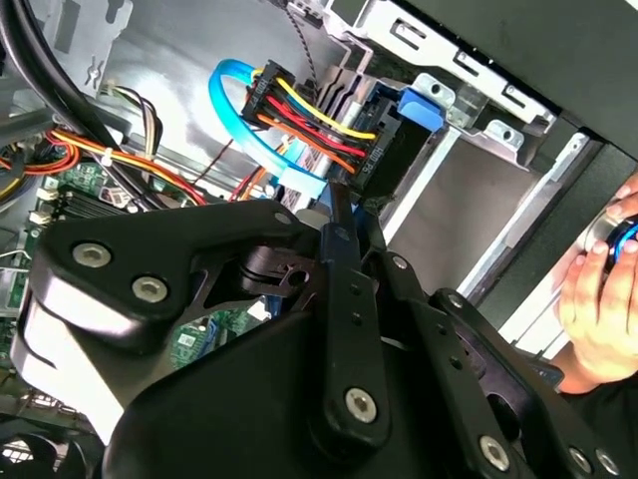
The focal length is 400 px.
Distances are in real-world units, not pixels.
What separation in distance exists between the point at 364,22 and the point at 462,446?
121mm

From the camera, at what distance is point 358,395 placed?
6.5cm

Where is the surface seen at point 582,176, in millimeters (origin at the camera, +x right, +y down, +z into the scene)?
(102, -24, 151)

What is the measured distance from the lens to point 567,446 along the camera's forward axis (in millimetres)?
77

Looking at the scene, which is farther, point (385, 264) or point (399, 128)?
point (399, 128)

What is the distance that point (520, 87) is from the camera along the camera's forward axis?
0.456 ft

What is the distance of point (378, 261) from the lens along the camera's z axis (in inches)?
4.84

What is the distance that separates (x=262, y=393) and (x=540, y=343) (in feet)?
1.495

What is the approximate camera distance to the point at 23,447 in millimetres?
310

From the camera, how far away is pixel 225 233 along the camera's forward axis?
0.095 m

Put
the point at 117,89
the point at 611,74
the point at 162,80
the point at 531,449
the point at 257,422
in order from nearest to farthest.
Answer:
the point at 257,422 < the point at 531,449 < the point at 611,74 < the point at 117,89 < the point at 162,80

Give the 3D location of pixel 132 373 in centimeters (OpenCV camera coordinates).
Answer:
(-3.2, 2.4, 6.7)

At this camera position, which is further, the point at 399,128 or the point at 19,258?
the point at 19,258

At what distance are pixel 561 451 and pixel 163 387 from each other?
0.246 feet

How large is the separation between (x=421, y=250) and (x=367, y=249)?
146 millimetres

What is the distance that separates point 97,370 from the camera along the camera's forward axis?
0.214 ft

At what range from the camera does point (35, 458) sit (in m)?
0.309
